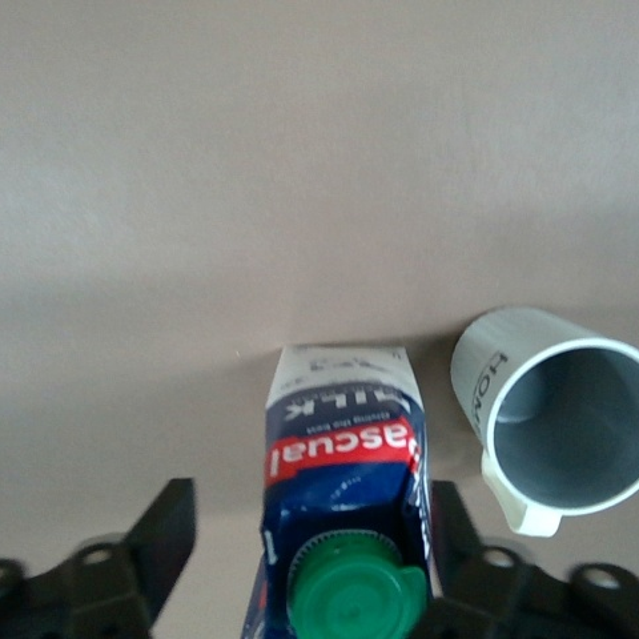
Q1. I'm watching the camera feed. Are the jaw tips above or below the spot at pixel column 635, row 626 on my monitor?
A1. Above

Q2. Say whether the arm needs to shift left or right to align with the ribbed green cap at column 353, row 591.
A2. Right

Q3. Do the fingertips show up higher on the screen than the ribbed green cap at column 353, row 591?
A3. Yes

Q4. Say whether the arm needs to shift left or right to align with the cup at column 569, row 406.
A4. Right

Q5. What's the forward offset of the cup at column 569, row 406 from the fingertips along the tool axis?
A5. 5.4 inches

